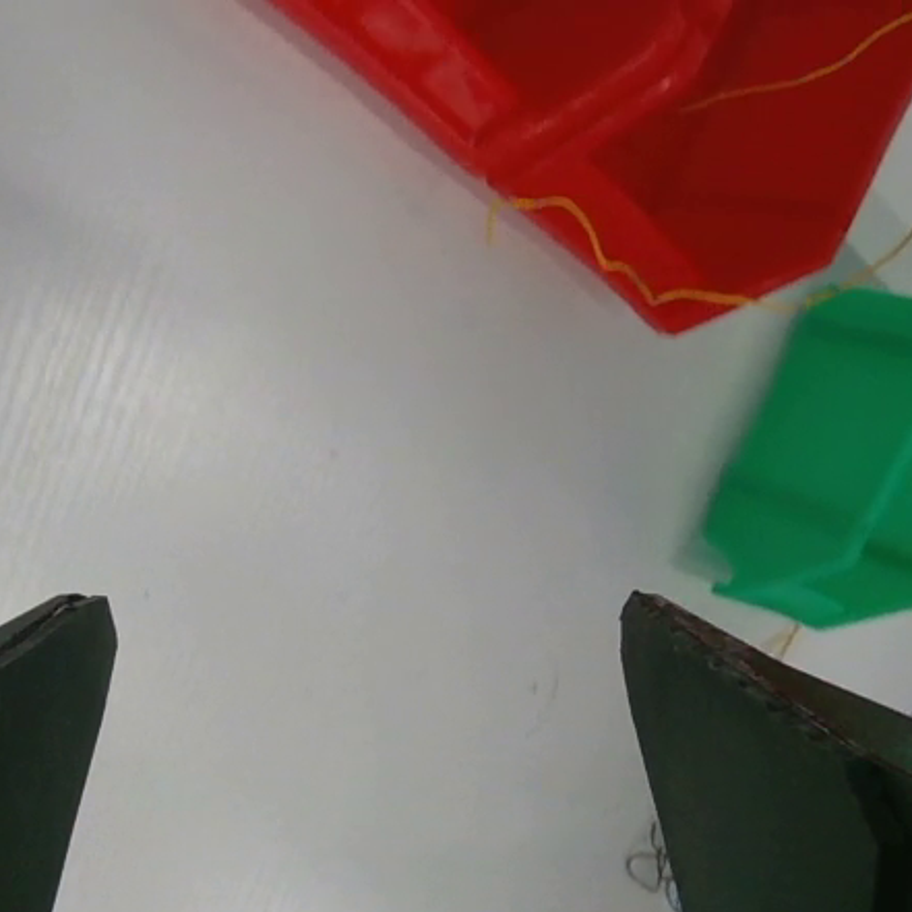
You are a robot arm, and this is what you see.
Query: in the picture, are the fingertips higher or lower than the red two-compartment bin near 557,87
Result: lower
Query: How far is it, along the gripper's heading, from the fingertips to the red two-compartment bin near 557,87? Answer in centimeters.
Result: 18.0 cm
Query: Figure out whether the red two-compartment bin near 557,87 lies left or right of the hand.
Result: right
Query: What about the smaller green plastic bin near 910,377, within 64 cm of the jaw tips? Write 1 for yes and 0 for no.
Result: 1
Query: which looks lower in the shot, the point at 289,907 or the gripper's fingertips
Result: the point at 289,907
